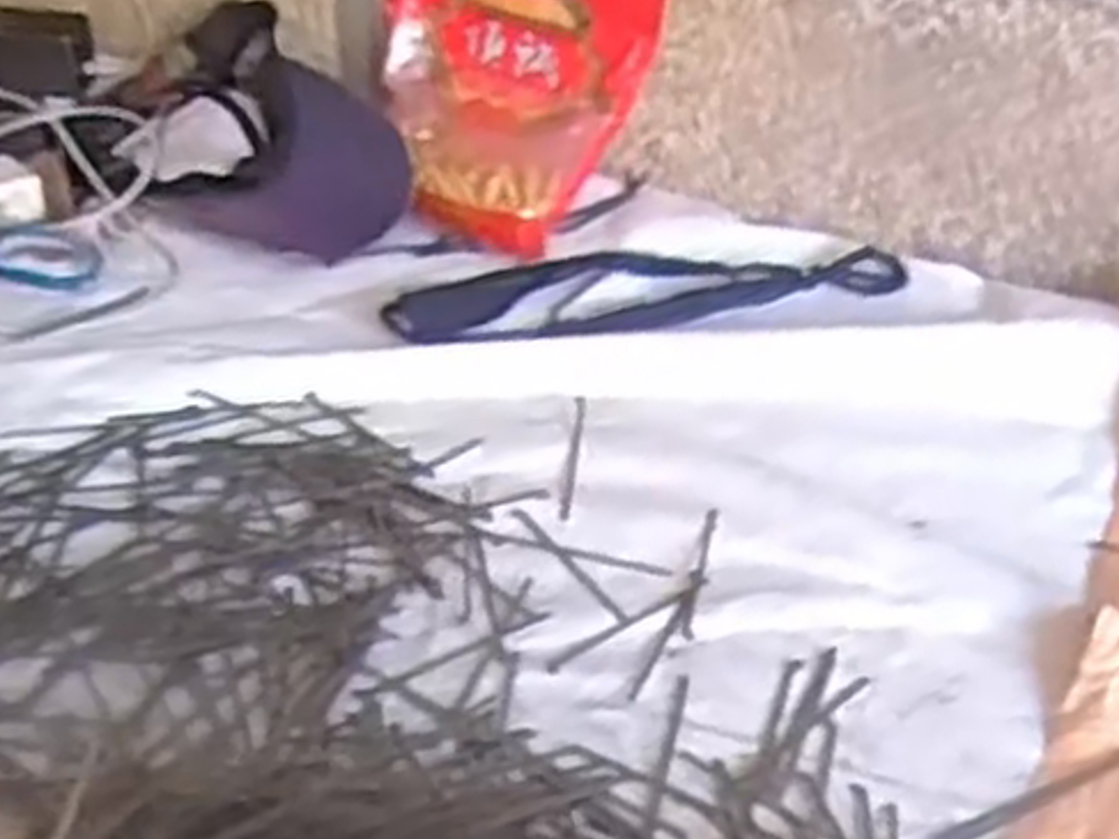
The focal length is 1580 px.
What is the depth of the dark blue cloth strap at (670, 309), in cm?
104.7
